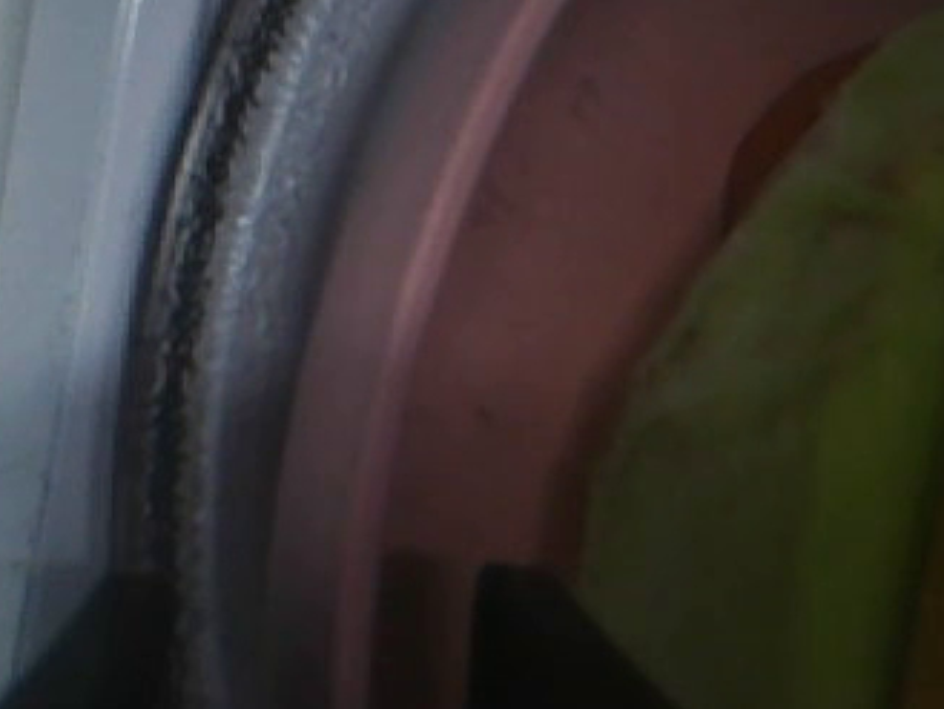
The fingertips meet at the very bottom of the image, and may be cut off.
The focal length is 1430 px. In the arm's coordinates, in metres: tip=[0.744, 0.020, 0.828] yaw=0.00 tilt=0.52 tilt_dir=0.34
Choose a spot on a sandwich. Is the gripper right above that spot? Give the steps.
Sandwich: at (842, 529)
Spot straight below the gripper: (326, 677)
Offset right in the picture ≈ 0.064 m
Offset up in the picture ≈ 0.002 m
Picture right, in the arm's axes = (cos(yaw), sin(yaw)) = (cos(0.00), sin(0.00)) = (1.000, 0.000)
Picture up, in the arm's axes = (-sin(yaw), cos(yaw)) = (0.000, 1.000)
Move = offset right × picture right + offset up × picture up = 0.064 × (1.000, 0.000) + 0.002 × (0.000, 1.000) = (0.064, 0.002) m
Goal = tip + move = (0.744, 0.020) + (0.064, 0.002) = (0.808, 0.022) m
Distance to move = √(0.064² + 0.002²) = 0.064 m
Lined up (within 0.02 m)? 0.064 ≥ 0.02, so no
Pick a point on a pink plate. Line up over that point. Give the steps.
Pink plate: at (555, 245)
Spot straight below the gripper: (326, 677)
Offset right in the picture ≈ 0.039 m
Offset up in the picture ≈ 0.031 m
Picture right, in the arm's axes = (cos(yaw), sin(yaw)) = (cos(0.00), sin(0.00)) = (1.000, 0.000)
Picture up, in the arm's axes = (-sin(yaw), cos(yaw)) = (0.000, 1.000)
Move = offset right × picture right + offset up × picture up = 0.039 × (1.000, 0.000) + 0.031 × (0.000, 1.000) = (0.039, 0.031) m
Goal = tip + move = (0.744, 0.020) + (0.039, 0.031) = (0.783, 0.051) m
Distance to move = √(0.039² + 0.031²) = 0.050 m
Lined up before the move (within 0.02 m)? 0.050 ≥ 0.02, so no
